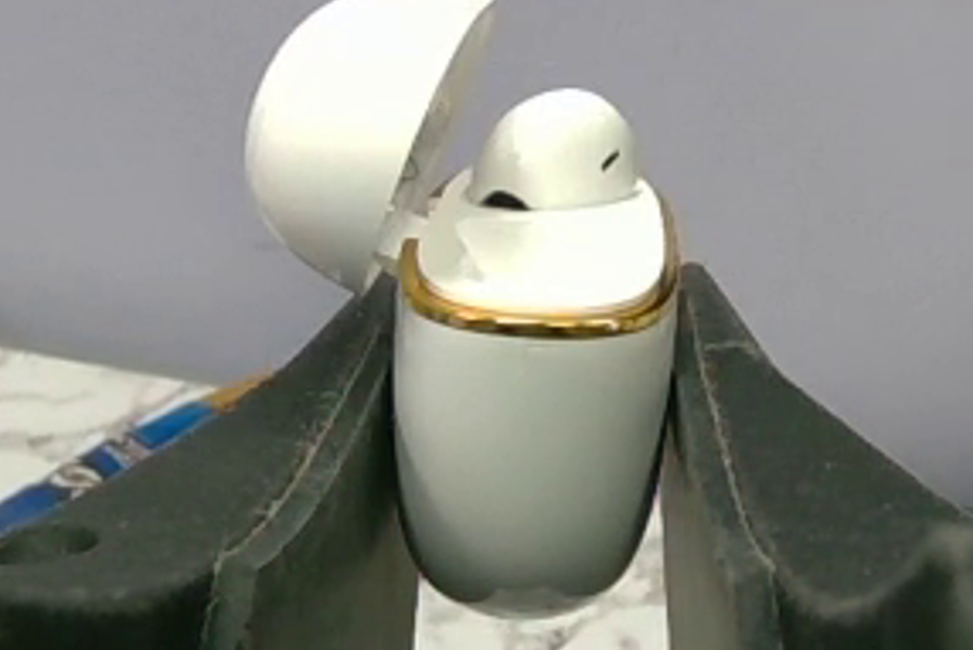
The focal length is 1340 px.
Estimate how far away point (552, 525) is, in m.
0.111
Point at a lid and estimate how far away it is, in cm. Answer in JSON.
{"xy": [355, 107], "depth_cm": 12.6}
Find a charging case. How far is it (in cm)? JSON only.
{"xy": [535, 318], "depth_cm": 10.6}
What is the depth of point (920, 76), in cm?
71.0
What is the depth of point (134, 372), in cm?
89.2
